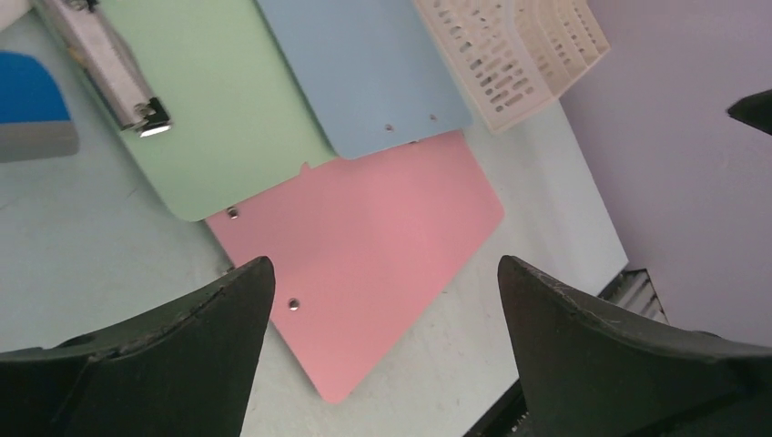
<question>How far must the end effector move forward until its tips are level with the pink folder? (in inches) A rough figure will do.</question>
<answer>5</answer>
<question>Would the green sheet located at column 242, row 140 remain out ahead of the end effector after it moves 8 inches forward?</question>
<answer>no</answer>
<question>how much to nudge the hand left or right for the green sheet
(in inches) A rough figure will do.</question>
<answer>left 4</answer>
